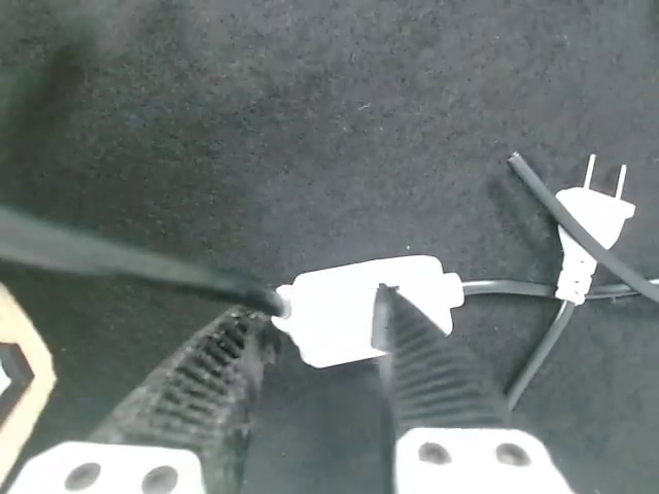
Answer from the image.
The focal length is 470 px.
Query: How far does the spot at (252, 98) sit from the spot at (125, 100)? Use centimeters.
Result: Around 4.4 centimeters
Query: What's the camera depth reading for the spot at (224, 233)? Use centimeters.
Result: Around 16.5 centimeters
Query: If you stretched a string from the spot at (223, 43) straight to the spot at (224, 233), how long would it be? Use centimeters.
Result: Around 6.6 centimeters
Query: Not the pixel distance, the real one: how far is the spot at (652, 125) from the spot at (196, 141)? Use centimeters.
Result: Around 17.0 centimeters
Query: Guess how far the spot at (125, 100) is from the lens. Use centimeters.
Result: Around 16.2 centimeters
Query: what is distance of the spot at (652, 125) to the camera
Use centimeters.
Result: Around 17.7 centimeters
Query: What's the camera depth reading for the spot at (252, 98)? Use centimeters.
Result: Around 16.6 centimeters
